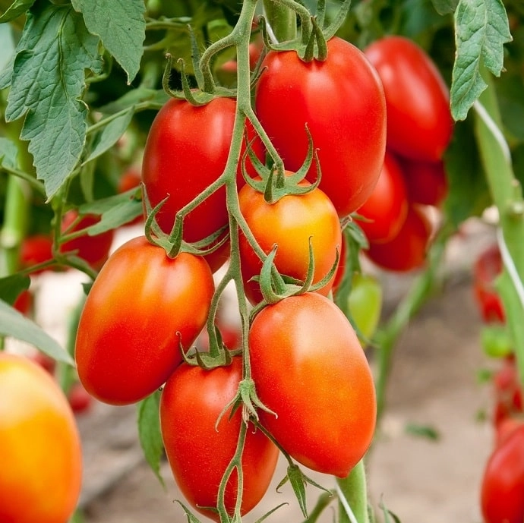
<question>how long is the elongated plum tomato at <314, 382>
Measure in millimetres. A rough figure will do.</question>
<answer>68 mm</answer>
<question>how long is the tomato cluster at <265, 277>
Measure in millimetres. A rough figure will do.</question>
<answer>177 mm</answer>
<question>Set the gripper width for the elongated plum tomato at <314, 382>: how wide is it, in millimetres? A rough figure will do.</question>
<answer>41 mm</answer>
